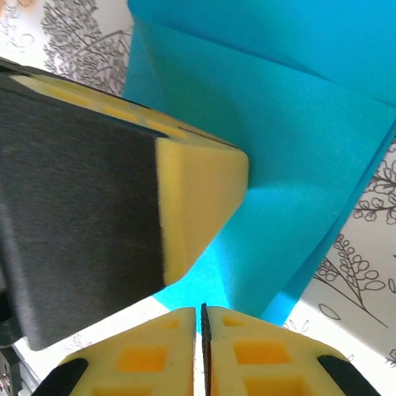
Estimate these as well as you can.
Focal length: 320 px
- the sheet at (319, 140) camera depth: 3.3in
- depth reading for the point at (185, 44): 4.1in
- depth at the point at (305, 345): 2.6in
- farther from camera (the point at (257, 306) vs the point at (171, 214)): the point at (257, 306)
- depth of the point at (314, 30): 3.1in
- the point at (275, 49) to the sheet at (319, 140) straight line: 1.1in
